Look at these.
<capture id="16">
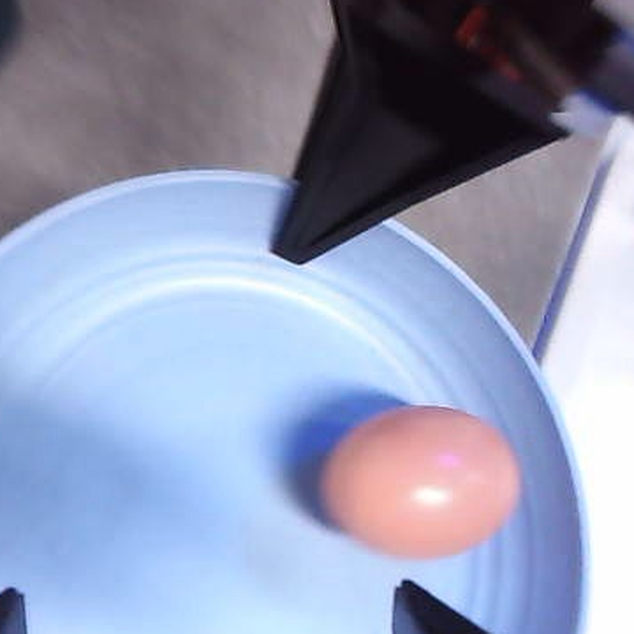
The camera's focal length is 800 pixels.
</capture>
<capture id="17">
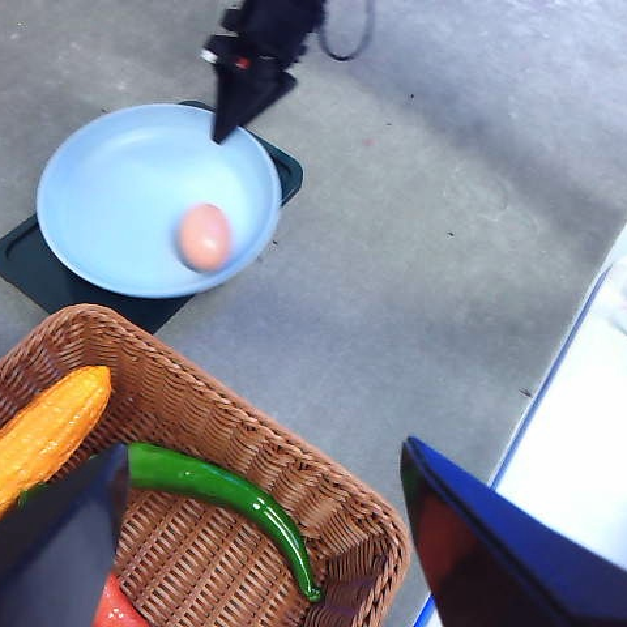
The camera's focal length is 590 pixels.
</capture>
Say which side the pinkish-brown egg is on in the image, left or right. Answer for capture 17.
Left

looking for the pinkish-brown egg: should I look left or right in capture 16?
Right

